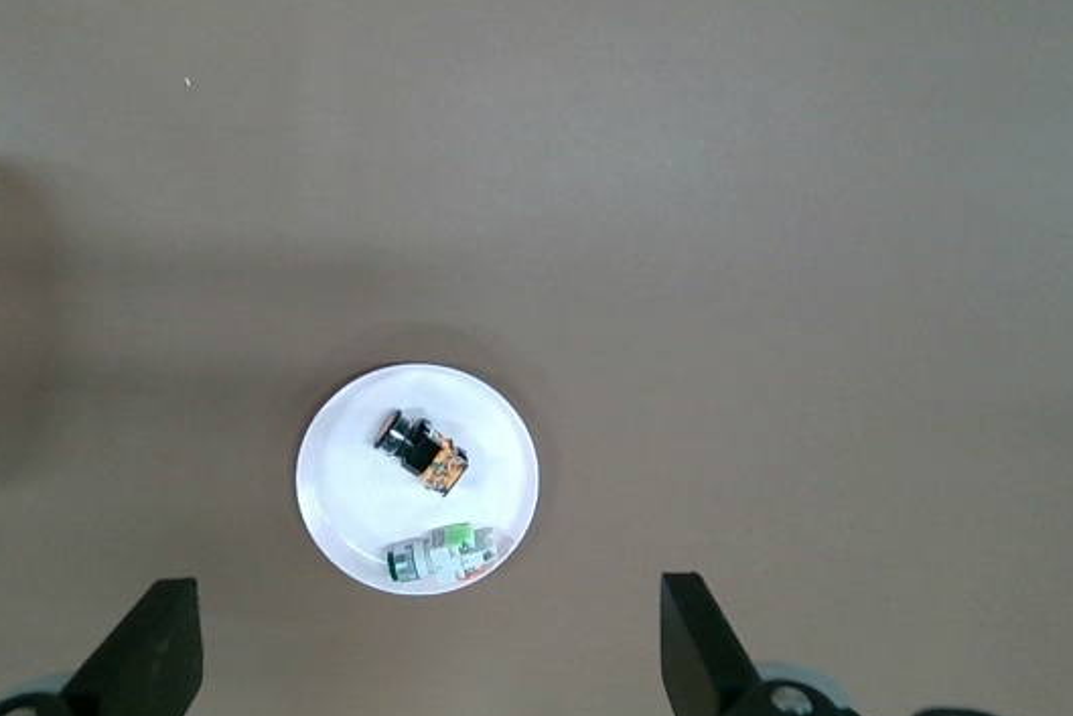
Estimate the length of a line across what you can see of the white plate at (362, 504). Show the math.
Physical size ≈ 18.4 cm
Opposite edges: (297, 480), (536, 480)
Size in pixels = 536 - 297 = 239 px
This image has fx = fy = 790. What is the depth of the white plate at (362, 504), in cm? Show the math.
Depth = focal length * physical size / size in pixels = 790 * 18.4 / 239 = 60.8 cm
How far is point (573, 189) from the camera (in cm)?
58.7
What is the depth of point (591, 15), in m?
0.57
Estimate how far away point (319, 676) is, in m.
0.64
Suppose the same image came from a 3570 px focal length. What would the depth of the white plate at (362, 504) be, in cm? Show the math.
Depth = focal length * physical size / size in pixels = 3570 * 18.4 / 239 = 274.8 cm
